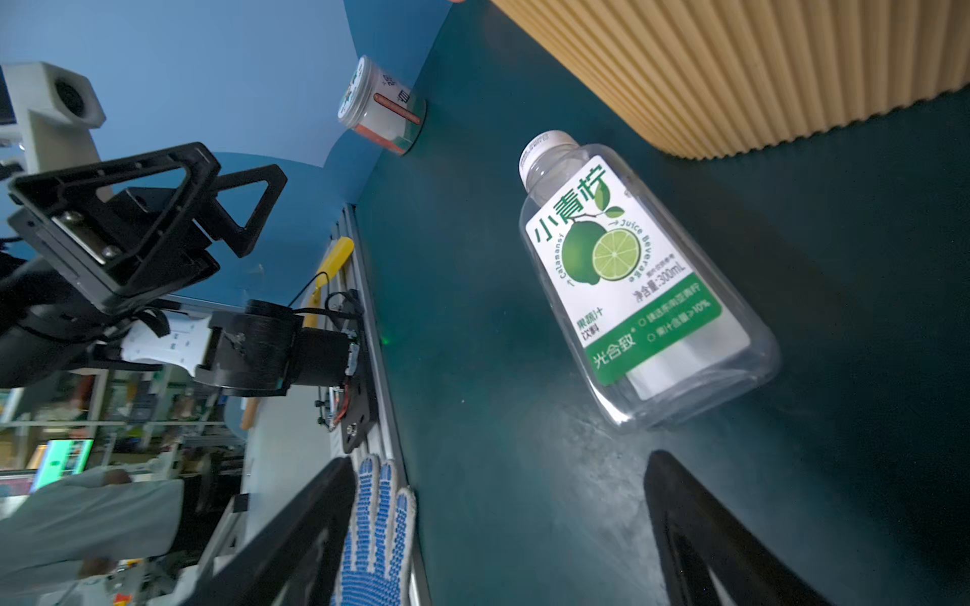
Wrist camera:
**Question:** Does the green label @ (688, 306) have to shift right or left so it's in the horizontal middle of the photo?
**Answer:** left

**Question:** Keeping the camera still, which direction would the lime bottle have to move to be centred left-to-right in the image? Answer left or right.
**Answer:** left

